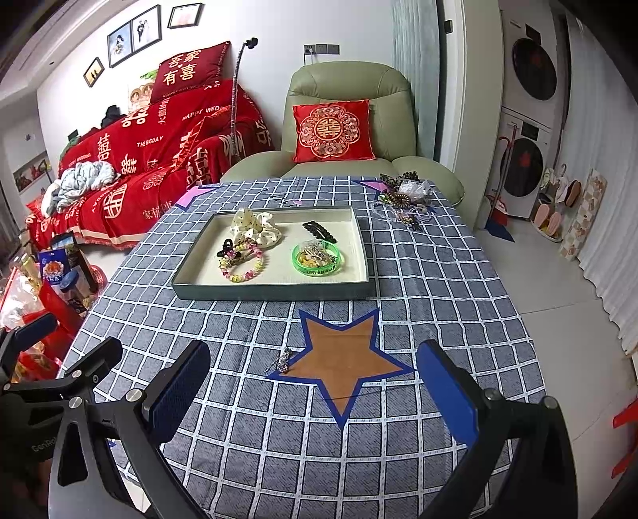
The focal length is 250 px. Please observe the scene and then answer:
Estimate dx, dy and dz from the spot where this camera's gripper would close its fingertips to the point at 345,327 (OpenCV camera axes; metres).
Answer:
(0.041, 0.032, 0.176)

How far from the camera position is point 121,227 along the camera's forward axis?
1.246 m

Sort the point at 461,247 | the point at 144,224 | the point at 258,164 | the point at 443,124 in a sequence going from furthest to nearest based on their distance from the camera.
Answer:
the point at 144,224
the point at 443,124
the point at 258,164
the point at 461,247

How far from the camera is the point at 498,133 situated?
0.977 metres

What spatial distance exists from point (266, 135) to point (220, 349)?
1.723 metres

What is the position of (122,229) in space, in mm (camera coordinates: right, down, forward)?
(-1263, -286, 1256)

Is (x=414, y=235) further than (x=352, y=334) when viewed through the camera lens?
Yes

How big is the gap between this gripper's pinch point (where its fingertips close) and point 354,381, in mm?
153

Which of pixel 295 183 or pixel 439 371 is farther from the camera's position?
pixel 295 183

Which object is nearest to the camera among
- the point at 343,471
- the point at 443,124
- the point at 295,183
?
the point at 343,471

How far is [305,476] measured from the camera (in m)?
0.176

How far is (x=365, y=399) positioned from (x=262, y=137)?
1785 millimetres

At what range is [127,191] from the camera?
1157 mm

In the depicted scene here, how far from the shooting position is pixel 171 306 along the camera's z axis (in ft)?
1.121

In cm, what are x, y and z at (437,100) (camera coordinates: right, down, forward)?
(71.4, -98.5, 100.5)

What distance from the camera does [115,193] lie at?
3.860 feet

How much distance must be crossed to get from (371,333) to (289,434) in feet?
0.515

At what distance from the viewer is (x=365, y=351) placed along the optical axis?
0.277m

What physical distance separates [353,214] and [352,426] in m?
0.359

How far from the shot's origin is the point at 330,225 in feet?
1.561

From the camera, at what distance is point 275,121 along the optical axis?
5.356 ft

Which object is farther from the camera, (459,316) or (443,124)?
(443,124)

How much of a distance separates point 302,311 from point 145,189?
1.370 m

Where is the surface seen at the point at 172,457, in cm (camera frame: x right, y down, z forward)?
(-15.4, 20.3, 17.8)

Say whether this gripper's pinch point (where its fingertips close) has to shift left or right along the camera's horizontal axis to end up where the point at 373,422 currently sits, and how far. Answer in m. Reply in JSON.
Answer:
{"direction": "right", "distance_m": 0.061}

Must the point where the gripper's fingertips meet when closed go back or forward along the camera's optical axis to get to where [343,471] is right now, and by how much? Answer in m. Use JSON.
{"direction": "forward", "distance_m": 0.049}

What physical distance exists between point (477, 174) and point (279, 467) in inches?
61.42
